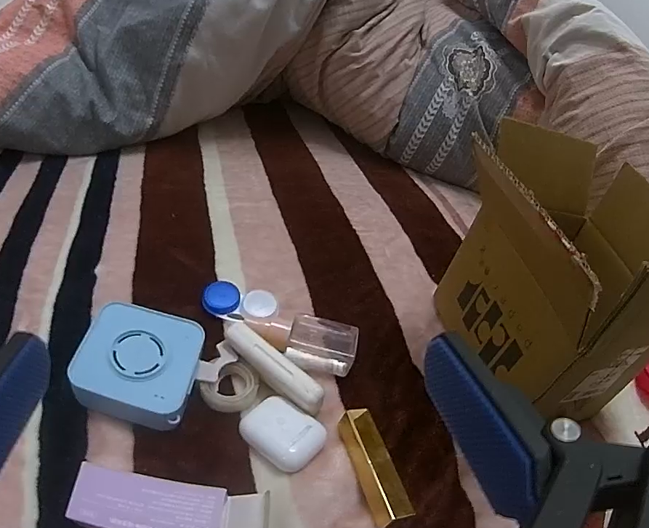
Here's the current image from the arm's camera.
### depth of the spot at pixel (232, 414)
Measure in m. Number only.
0.296

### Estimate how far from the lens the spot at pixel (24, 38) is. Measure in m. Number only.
0.475

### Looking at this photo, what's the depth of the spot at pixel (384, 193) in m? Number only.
0.569

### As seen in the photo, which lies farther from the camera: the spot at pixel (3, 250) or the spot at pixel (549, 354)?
spot at pixel (3, 250)

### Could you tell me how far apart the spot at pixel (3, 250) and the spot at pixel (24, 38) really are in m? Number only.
0.363

